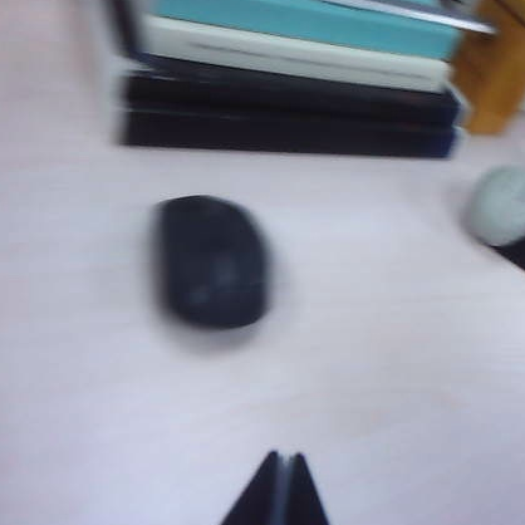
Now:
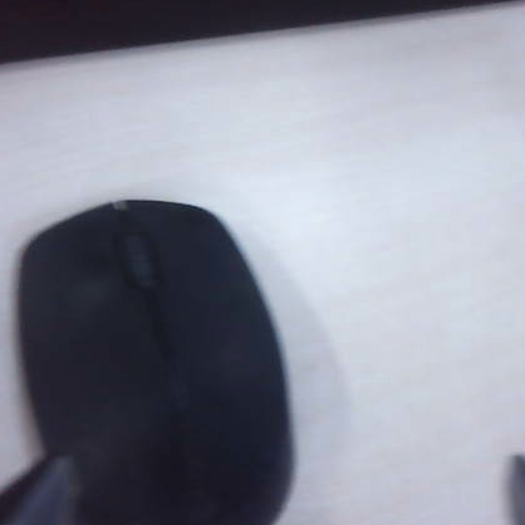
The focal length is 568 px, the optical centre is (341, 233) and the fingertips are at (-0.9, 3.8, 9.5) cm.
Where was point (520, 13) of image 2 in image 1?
[422, 164]
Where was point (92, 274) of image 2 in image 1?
[192, 211]
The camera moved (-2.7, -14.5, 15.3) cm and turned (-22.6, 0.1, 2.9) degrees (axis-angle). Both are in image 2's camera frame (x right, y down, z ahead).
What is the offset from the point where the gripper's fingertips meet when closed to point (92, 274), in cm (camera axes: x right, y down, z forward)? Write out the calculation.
Same point in image 1: (192, 211)
Lens distortion: small
With the camera's turn undone = (192, 211) rotated by (22.6, -0.1, -2.9) degrees = (169, -21)
Shift in y = -21 − 274 = -295 px
Pixels from centre = -21 − 233 = -254 px
Depth = (focal length × move down − pixels from centre × move ahead) / shift = (568 × (-14.5) − (-254) × 15.3) / (-295) = (-8236 − (-3886.2)) / (-295) = -4349.8 / (-295) = 14.7 cm
Right of the camera = (x − centre x) × depth / focal length = (92 − 341) × 14.7 / 568 = -6.4 cm
Down from the camera = (y − centre y) × depth / focal length = (274 − 233) × 14.7 / 568 = 1.1 cm
From the fingertips = (right, down, depth) − fingertips = (-6.4, 1.1, 14.7) − (-0.9, 3.8, 9.5) = (-5.5, -2.7, 5.2) cm
If I closed now, would that point be between the fingertips? no
